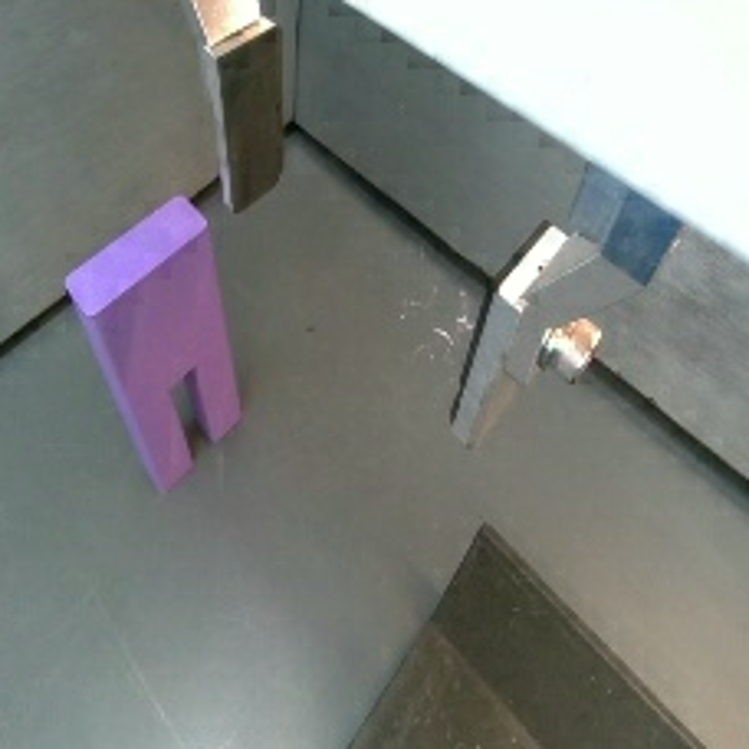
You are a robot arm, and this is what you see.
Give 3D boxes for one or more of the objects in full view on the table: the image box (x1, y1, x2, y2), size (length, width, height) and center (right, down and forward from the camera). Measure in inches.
1. purple block: [66, 197, 240, 489], [2.1, 0.9, 4.0], [-3.6, 0.0, 8.8] in

